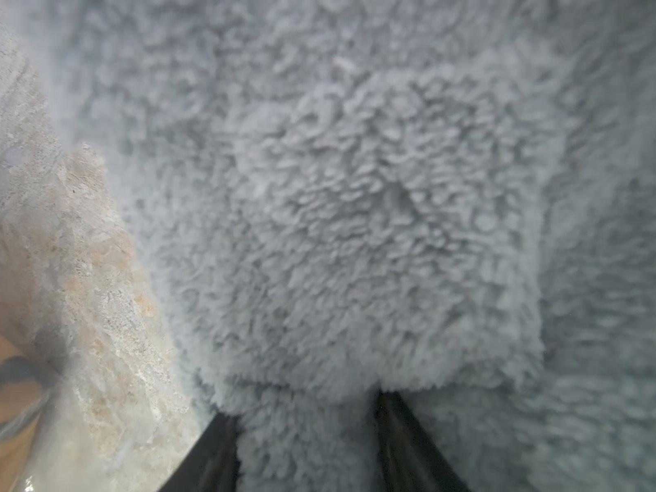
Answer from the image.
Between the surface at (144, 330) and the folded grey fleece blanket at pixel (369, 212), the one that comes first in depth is the folded grey fleece blanket at pixel (369, 212).
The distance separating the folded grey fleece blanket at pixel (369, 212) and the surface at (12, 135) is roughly 315mm.
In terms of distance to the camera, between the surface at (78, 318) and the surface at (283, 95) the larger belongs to the surface at (78, 318).
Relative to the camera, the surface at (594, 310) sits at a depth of 64mm.
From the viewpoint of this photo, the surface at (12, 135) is 214mm away.
